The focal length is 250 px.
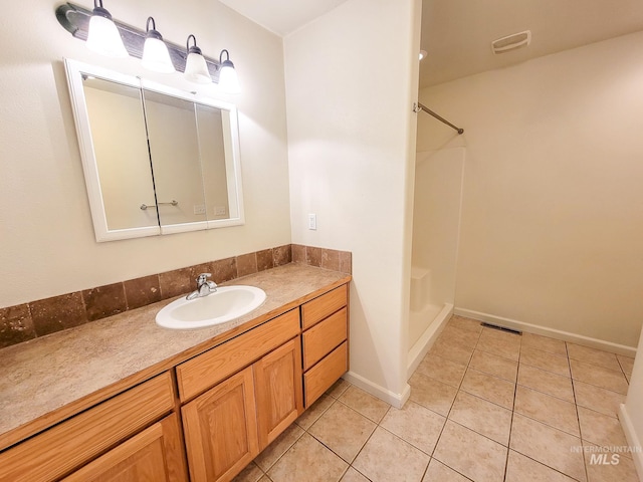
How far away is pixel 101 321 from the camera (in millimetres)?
1093

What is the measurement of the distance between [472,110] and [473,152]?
369 millimetres

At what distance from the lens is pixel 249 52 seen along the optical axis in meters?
1.57

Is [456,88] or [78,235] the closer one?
[78,235]

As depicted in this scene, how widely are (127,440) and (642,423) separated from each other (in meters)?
2.20

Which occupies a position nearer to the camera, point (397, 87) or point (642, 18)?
point (397, 87)

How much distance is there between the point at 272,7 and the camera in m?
1.46

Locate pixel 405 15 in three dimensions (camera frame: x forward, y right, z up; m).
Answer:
(1.24, 0.41, 1.10)

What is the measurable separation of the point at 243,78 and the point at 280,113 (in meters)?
0.32

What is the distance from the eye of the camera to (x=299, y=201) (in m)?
1.87

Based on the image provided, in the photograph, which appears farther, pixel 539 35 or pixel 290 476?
pixel 539 35

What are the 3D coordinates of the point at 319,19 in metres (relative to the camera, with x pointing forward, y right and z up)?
(1.55, -0.01, 1.35)

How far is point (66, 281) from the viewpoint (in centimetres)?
104

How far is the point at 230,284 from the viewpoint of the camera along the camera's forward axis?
1518 millimetres

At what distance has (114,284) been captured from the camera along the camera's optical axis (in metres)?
1.14

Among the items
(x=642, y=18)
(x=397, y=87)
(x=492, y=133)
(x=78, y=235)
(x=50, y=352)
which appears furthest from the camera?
(x=492, y=133)

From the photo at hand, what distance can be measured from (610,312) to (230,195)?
3.02m

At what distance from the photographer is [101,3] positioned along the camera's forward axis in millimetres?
1005

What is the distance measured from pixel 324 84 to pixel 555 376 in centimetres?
256

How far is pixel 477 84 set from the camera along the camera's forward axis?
2.28m

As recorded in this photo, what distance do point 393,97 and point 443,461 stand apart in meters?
1.86

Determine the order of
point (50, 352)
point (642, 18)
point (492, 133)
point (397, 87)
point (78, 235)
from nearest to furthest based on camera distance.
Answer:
point (50, 352), point (78, 235), point (397, 87), point (642, 18), point (492, 133)

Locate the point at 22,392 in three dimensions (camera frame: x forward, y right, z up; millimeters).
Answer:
(704, -830, -420)
